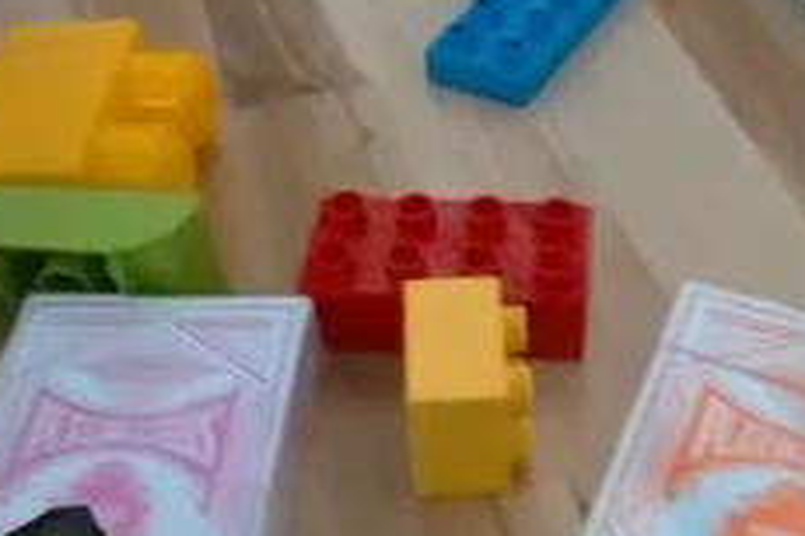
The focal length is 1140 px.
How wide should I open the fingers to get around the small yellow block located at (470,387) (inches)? I'd estimate 0.9 in.
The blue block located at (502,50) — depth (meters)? Estimated at 0.314 m.
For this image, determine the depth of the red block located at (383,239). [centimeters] It's roughly 26.1 cm from the lens.
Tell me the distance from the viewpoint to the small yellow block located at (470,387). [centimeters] Depth: 21.4 cm.
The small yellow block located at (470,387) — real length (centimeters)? 4.3 cm end to end.
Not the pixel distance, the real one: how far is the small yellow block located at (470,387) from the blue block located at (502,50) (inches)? It comes to 5.4 in.
